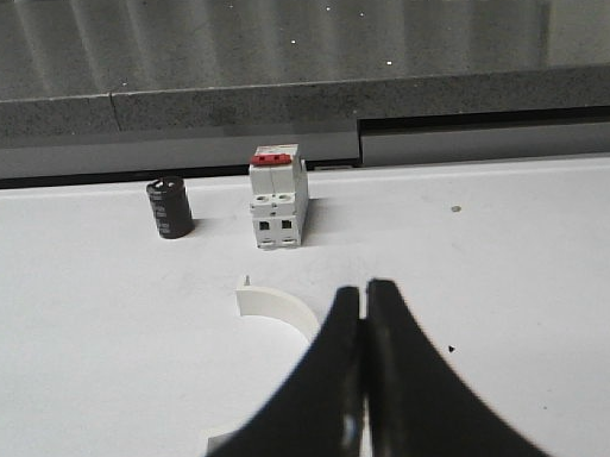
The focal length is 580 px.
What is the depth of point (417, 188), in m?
0.547
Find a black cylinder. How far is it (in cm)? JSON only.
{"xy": [170, 207], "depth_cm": 49.0}
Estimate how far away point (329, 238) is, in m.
0.485
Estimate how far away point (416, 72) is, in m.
0.551
